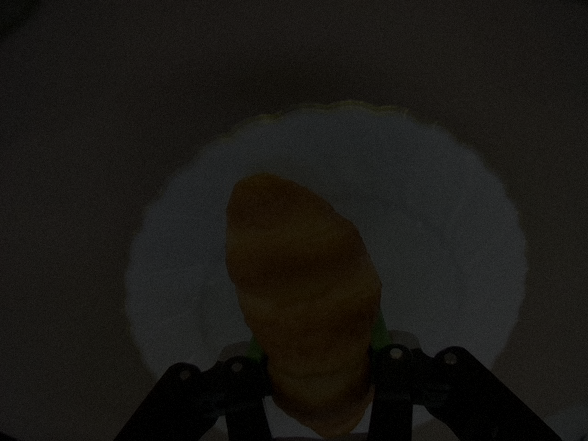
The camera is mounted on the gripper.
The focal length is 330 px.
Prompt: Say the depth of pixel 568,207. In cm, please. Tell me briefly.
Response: Depth: 15.8 cm.

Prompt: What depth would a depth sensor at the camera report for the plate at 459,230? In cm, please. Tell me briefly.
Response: About 15.0 cm from the camera.

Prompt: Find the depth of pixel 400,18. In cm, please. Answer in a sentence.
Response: The depth is 12.2 cm.

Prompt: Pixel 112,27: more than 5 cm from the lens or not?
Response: yep

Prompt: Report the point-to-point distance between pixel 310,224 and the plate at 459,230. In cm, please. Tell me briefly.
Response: approx 8.9 cm

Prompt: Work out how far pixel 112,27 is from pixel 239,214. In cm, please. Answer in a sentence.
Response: The distance is about 11.1 cm.

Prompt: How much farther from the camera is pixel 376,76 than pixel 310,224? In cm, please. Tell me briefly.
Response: About 2.9 cm.

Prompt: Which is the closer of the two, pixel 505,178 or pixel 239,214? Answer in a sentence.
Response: It's pixel 239,214.

